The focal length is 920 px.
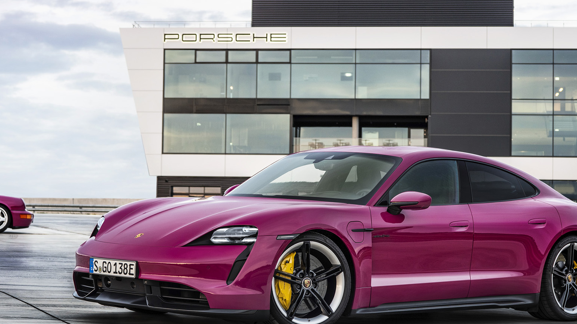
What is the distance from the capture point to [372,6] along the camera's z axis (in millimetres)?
50456

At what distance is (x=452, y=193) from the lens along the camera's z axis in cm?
806

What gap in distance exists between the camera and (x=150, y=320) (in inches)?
293

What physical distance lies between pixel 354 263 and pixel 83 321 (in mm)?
2196

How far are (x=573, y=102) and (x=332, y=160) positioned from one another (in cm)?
4342

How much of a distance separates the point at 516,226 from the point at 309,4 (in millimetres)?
43034

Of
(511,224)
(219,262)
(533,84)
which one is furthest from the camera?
(533,84)

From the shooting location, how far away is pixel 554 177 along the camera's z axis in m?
49.0

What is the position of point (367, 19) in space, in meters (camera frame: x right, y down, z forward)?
(4.26, -7.74, 50.24)

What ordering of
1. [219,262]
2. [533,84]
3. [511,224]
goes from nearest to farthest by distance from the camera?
[219,262], [511,224], [533,84]

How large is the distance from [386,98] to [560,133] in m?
9.21

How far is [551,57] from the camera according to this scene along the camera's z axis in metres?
49.1

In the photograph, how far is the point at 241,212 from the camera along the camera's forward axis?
6.96m

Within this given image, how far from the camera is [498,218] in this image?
8160 mm

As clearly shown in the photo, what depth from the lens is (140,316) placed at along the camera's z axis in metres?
7.74

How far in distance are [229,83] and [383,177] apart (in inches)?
1654

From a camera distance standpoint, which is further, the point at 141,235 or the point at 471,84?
the point at 471,84

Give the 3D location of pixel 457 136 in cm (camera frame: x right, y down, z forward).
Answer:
(891, -133, 4934)

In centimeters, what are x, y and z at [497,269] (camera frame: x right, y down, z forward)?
(181, 94, 808)

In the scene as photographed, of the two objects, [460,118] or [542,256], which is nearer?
[542,256]

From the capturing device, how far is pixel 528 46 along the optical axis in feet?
161

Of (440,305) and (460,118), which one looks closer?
(440,305)

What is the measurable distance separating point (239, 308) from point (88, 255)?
4.53ft
